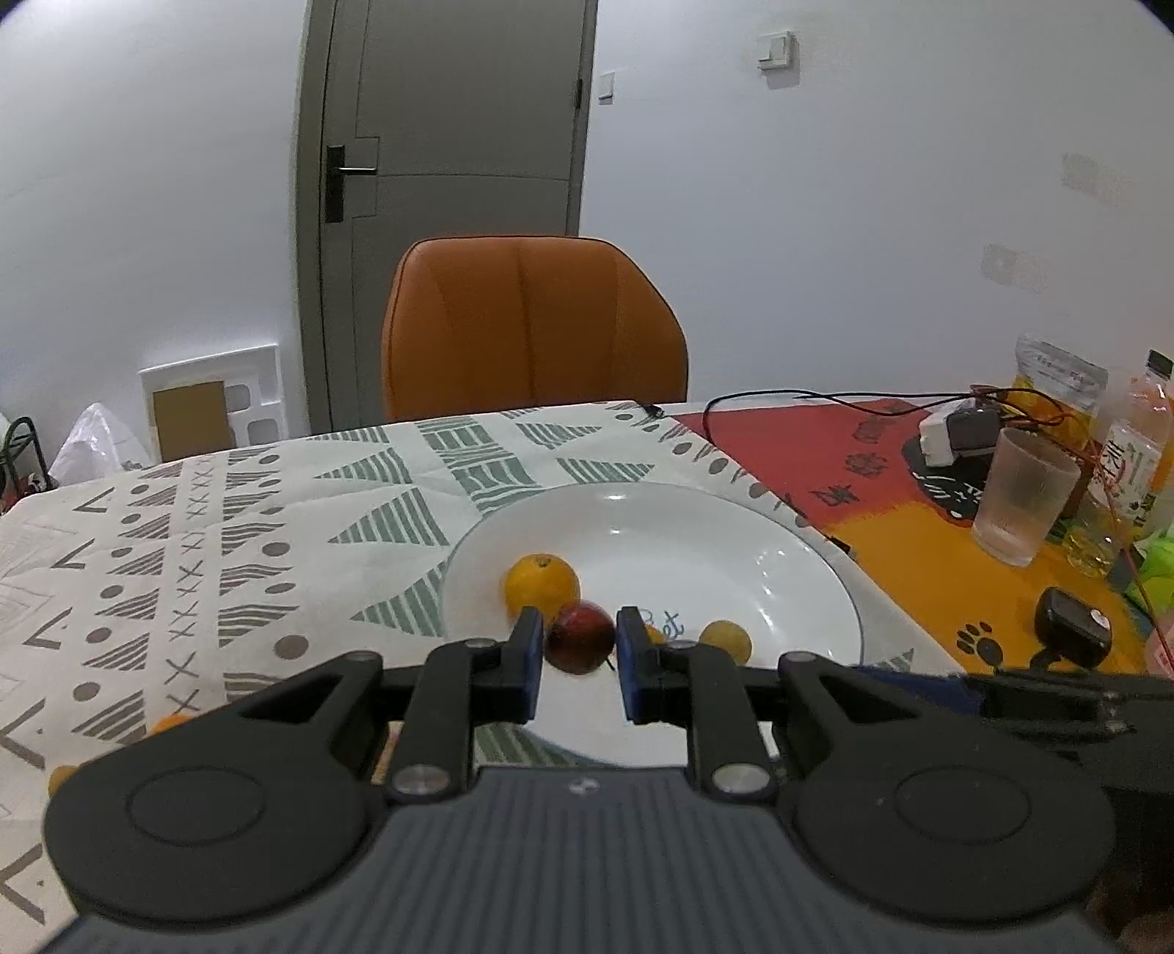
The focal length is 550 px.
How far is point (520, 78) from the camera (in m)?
1.318
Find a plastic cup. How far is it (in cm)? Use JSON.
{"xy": [1033, 475], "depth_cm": 32.9}
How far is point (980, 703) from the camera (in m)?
0.137
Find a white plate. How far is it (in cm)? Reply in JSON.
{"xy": [682, 555], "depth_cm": 32.3}
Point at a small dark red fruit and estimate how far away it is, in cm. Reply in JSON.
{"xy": [580, 637], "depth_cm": 13.4}
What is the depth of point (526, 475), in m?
0.414
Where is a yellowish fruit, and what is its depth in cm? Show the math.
Pixel: (544, 581)
Edge pixels: (503, 589), (580, 589)
Apparent size = 580 − 503 = 77 px
Actual size ≈ 3.8 cm
Depth = focal length × actual size / apparent size = 550 × 3.8 / 77 = 27.1 cm
